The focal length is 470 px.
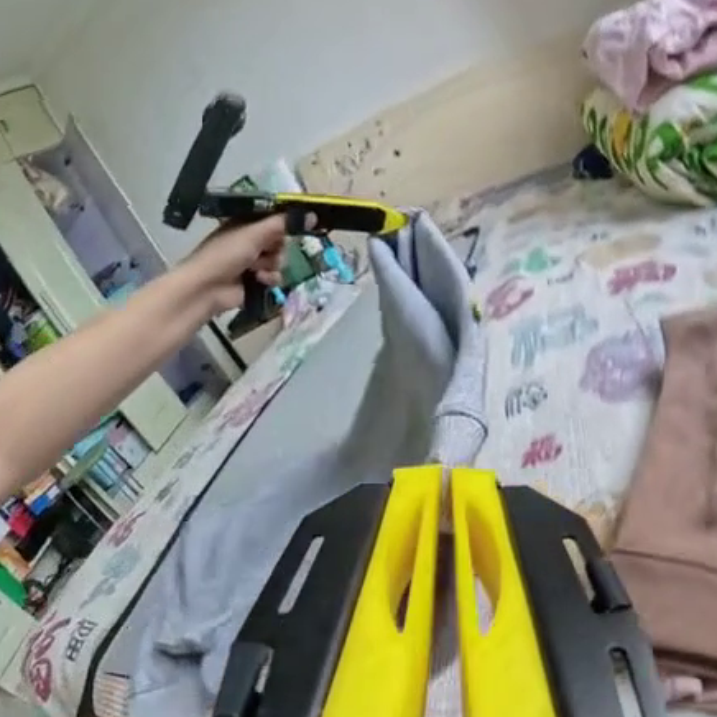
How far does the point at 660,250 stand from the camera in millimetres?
1308

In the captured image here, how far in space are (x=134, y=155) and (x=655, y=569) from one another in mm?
5302

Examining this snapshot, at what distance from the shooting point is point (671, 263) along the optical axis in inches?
46.54

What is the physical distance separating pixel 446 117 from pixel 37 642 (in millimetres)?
3970

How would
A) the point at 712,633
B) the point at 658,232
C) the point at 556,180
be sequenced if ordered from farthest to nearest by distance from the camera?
the point at 556,180
the point at 658,232
the point at 712,633

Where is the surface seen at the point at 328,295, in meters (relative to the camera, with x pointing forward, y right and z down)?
(3.355, -0.216, -0.450)

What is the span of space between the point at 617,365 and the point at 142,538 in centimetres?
151.4

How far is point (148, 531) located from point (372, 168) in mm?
3271

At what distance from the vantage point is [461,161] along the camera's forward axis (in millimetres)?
3552

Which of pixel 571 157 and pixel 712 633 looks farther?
pixel 571 157

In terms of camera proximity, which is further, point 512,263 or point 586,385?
point 512,263

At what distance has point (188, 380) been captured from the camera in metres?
5.445

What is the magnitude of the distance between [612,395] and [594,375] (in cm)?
9.1

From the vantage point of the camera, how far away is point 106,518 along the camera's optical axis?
393.3 centimetres

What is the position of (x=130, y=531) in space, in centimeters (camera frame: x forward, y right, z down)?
(156.9, -87.1, 58.6)

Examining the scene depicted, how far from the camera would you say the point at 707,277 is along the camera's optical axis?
103.1 centimetres

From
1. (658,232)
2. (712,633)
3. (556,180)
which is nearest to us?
(712,633)

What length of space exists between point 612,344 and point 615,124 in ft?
5.625

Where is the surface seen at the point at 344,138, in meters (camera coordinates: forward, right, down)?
(3.801, -0.157, -1.827)

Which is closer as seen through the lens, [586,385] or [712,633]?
[712,633]

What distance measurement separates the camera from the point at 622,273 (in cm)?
127.6

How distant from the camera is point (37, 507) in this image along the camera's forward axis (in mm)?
3636

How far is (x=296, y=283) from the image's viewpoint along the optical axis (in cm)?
391.0
